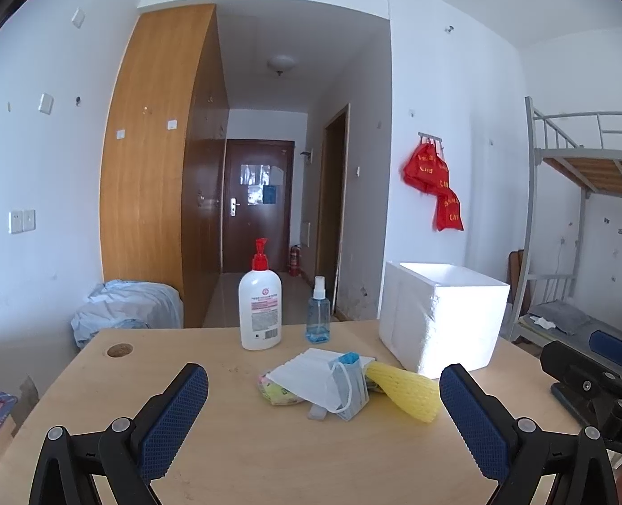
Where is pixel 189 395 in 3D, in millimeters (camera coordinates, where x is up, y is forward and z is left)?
(-51, 85, 46)

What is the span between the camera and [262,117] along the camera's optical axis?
3.862m

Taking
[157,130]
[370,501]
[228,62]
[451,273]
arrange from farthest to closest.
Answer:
[228,62], [157,130], [451,273], [370,501]

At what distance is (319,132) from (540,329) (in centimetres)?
314.8

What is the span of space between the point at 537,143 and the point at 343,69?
2049 mm

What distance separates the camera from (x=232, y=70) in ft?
8.104

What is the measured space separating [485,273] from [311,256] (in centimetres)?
214.1

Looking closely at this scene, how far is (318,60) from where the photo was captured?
231.4 cm

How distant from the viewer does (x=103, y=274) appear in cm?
143.7

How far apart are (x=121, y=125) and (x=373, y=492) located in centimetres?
200.4

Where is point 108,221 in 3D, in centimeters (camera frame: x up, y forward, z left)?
(23.7, 139.9, 128.1)

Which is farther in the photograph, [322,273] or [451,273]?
[322,273]

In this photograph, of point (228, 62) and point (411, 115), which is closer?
point (411, 115)

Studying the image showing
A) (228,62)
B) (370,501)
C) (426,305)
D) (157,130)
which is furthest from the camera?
(228,62)

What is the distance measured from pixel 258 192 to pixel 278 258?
105.9cm

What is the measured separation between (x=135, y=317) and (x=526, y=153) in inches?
127.32

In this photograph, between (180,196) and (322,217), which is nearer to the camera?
(180,196)

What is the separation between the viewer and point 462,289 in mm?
358

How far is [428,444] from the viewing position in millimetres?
244

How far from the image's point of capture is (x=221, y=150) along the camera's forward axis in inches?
134.22

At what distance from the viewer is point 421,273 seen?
522 mm

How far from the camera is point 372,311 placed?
73.56 inches

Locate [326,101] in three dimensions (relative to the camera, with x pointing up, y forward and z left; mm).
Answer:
(1852, 3015, -170)
